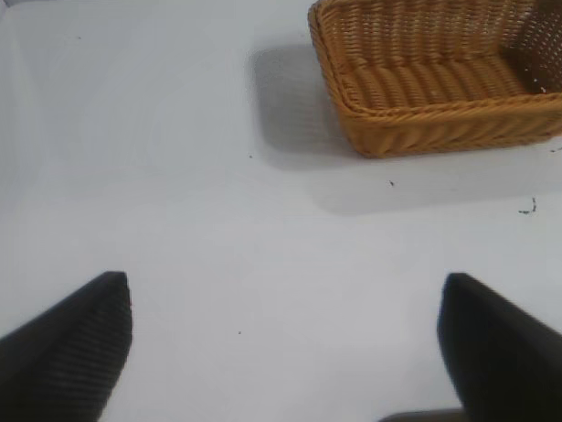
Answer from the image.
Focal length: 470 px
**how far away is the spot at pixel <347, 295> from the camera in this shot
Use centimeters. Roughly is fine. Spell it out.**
Thirty-six centimetres

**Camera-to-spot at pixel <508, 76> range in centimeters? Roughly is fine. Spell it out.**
Forty-nine centimetres

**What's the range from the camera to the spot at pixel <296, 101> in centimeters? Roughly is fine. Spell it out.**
Forty-eight centimetres

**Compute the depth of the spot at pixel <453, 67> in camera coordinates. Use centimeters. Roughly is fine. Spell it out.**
Fifty centimetres

